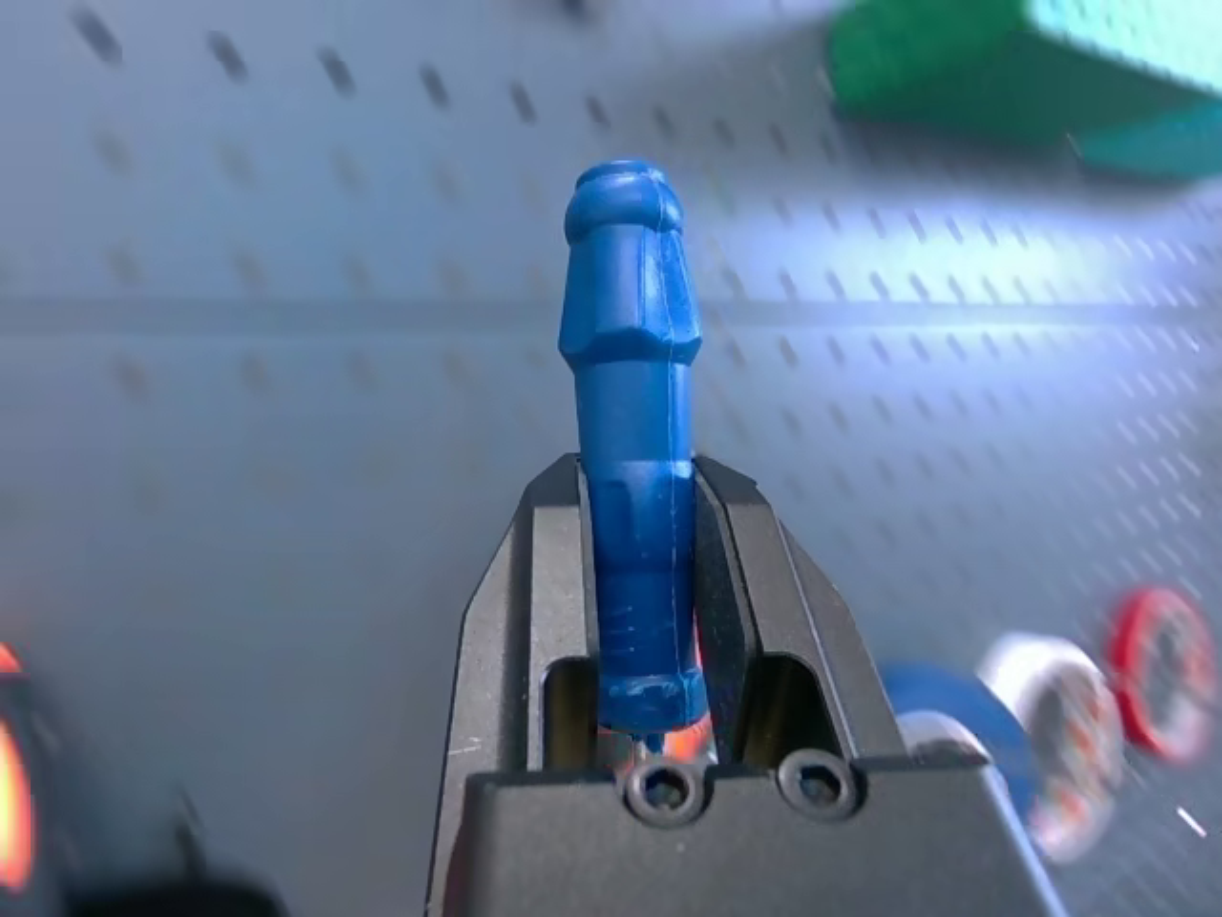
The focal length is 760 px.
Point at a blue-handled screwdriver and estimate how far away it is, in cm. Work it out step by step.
Position in the image: (634, 440)
Opposite edges: (580, 458), (691, 455)
Span in the image = sqrt((691 - 580)^2 + (458 - 455)^2) = 111 px
Real span ≈ 1.8 cm
Depth = focal length * real span / span in the image = 760 * 1.8 / 111 = 12.3 cm
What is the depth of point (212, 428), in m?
0.173
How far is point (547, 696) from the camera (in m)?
0.083
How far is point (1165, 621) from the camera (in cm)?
44.3
